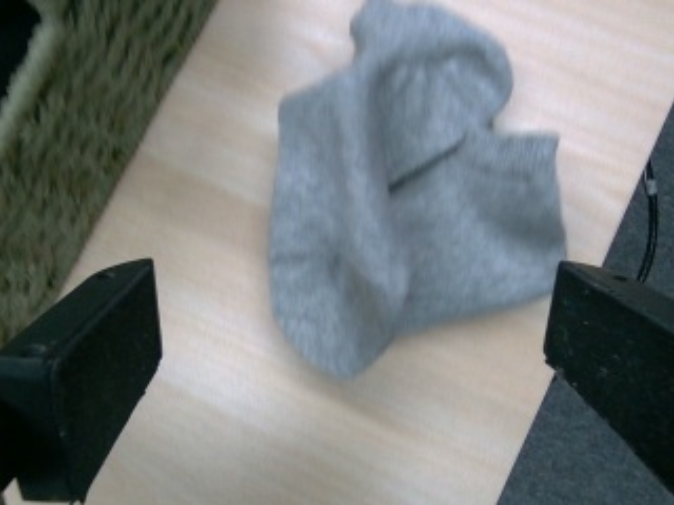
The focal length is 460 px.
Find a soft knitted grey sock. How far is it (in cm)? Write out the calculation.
Position in the image: (413, 221)
Edges: (274, 189), (557, 189)
Span in pixels = 557 − 274 = 283 px
Actual span ≈ 10.2 cm
Depth = focal length × actual span ÷ span in pixels = 460 × 10.2 ÷ 283 = 16.6 cm
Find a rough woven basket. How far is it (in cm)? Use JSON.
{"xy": [24, 198], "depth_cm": 13.9}
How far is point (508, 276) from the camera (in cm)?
16.8
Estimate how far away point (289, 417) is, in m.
0.182
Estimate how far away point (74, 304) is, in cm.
7.5
